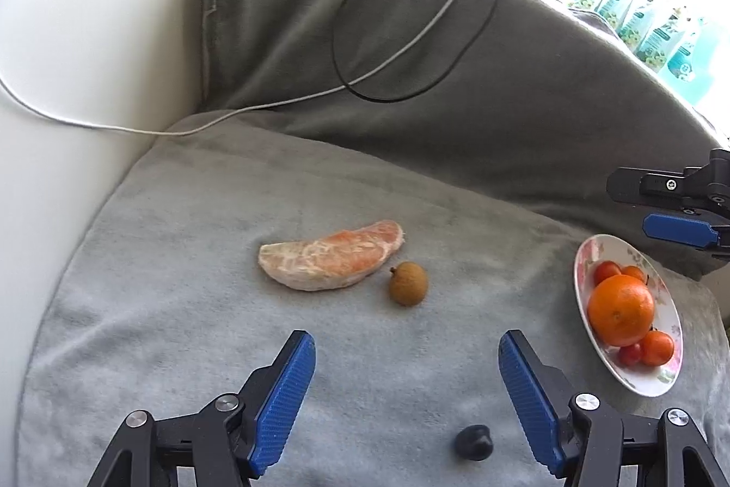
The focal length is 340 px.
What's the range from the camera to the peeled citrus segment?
It's about 21 centimeters away.
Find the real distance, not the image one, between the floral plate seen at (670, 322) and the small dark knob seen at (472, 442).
28 centimeters or so.
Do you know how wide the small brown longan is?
My estimate is 3 centimeters.
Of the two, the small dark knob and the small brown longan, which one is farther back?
the small brown longan
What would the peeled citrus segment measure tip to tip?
I make the peeled citrus segment about 10 centimeters.
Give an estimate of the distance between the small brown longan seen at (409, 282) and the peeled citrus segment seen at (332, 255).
I get 5 centimeters.
